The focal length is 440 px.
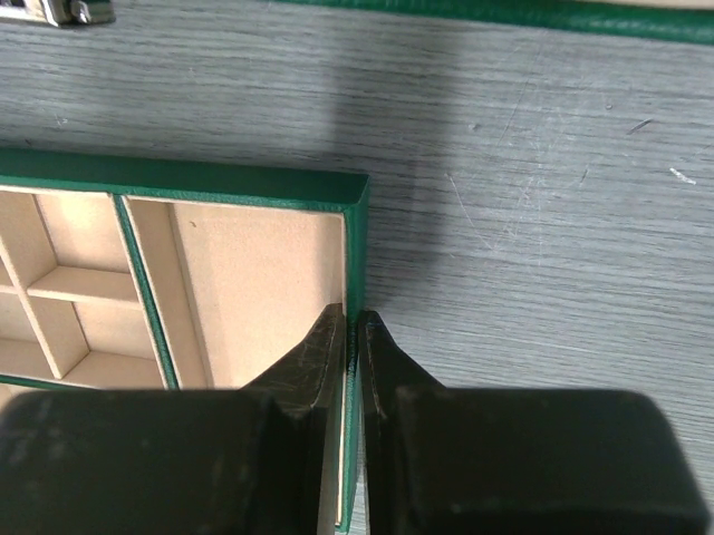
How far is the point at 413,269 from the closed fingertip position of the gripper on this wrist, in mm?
27

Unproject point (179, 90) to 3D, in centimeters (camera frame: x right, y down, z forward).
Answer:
(-5.2, -5.1, 12.6)

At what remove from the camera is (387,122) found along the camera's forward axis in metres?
0.122

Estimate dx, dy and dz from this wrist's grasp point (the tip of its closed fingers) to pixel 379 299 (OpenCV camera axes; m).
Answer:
(0.010, -0.007, 0.003)

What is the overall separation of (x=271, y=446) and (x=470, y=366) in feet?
0.422

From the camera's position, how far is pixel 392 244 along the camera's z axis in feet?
0.462

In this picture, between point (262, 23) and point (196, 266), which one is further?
point (196, 266)

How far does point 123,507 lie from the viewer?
0.029 m

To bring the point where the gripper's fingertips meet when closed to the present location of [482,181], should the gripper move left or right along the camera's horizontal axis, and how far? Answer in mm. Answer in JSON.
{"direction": "right", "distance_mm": 38}

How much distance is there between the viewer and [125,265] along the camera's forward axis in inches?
6.05

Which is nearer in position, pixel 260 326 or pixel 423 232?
pixel 423 232

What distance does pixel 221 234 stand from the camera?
0.464 ft

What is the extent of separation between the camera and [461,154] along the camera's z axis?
0.403 ft

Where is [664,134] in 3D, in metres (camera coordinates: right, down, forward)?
(0.079, -0.035, 0.112)

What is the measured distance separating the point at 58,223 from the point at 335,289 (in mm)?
98

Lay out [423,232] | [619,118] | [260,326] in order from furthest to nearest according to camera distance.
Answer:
[260,326] → [423,232] → [619,118]

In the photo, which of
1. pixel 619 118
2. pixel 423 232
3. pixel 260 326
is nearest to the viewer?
pixel 619 118

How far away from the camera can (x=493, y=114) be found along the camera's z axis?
4.58 inches

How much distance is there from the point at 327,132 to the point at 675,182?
0.097 m

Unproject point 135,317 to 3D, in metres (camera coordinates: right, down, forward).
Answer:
(-0.084, 0.019, 0.164)

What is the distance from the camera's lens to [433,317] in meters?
0.153

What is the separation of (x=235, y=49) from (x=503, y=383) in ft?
0.468

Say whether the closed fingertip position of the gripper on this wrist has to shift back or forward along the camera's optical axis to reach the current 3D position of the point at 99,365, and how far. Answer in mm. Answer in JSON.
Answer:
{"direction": "forward", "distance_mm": 23}

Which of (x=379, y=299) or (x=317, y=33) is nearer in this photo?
(x=317, y=33)

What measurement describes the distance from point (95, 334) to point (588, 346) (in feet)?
0.608

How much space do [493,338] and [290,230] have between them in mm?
80

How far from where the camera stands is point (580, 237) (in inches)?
5.11
